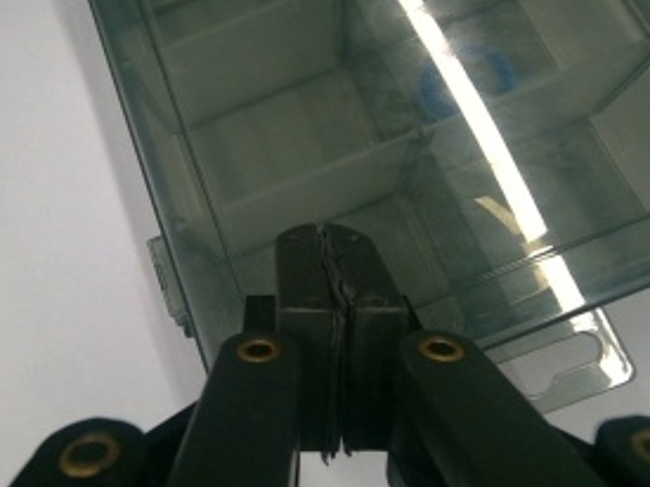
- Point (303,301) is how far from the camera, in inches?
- The depth of point (303,301) is 3.1 inches.
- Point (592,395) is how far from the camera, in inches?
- The depth of point (592,395) is 5.8 inches.
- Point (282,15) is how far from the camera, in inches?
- The depth of point (282,15) is 5.4 inches.
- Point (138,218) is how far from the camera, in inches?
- The depth of point (138,218) is 6.5 inches.
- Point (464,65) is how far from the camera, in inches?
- The depth of point (464,65) is 6.8 inches.
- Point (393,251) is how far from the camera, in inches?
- The depth of point (393,251) is 6.3 inches.
